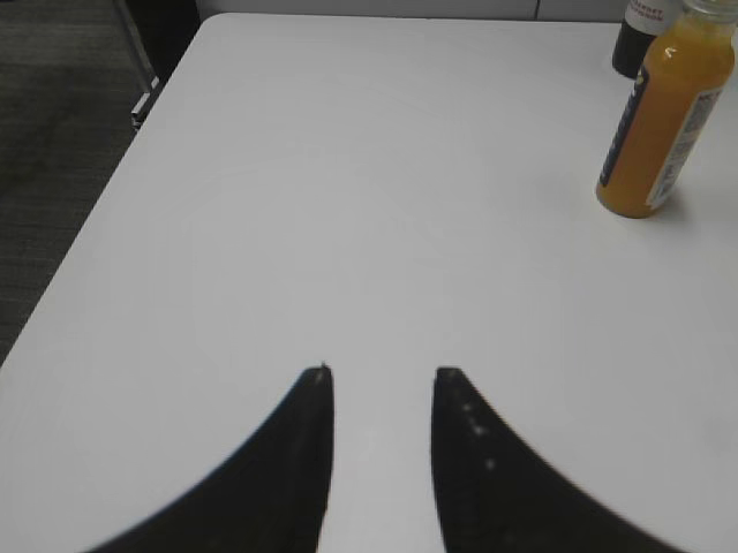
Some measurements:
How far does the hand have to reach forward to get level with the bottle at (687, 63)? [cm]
28.6 cm.
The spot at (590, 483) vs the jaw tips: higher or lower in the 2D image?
Lower.
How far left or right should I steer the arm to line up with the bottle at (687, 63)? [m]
Right 0.198 m.
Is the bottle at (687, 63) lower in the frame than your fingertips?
No.
